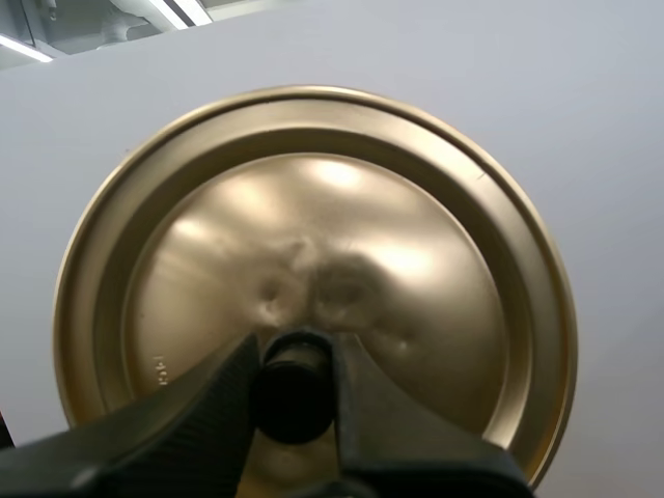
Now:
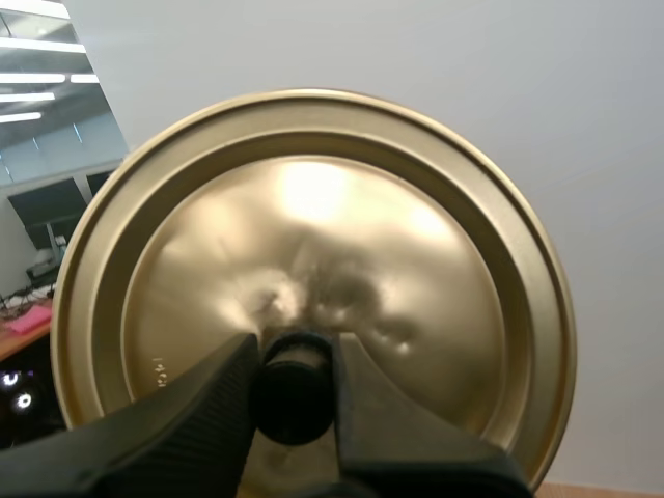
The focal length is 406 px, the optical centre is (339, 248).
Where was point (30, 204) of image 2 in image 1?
out of view
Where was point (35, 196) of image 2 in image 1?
out of view
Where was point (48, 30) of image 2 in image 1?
out of view
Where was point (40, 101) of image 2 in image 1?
out of view
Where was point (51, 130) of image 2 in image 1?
out of view
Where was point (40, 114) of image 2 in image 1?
out of view
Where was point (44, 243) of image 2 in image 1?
out of view
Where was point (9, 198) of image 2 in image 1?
out of view
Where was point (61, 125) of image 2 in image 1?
out of view
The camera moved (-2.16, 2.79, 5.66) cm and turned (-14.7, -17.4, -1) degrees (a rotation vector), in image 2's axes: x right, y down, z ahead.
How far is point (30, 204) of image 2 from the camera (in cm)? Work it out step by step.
In image 1: out of view, so can't triangulate
Estimated depth ~ 291.5 cm
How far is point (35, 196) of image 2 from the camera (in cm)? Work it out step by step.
In image 1: out of view, so can't triangulate
Estimated depth ~ 290.5 cm
